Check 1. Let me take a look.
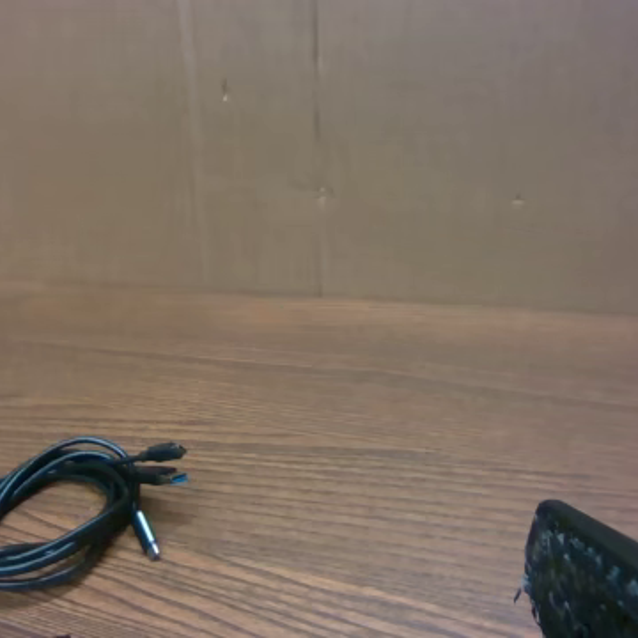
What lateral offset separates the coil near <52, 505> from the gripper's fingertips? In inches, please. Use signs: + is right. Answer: -5.2
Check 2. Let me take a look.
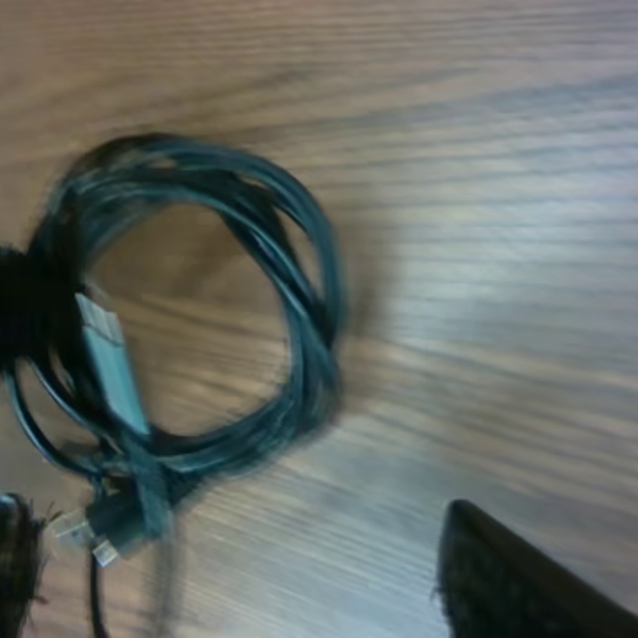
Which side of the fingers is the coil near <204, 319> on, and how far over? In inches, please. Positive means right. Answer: -1.0
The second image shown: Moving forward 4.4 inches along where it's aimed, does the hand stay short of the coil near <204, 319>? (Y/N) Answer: Y.
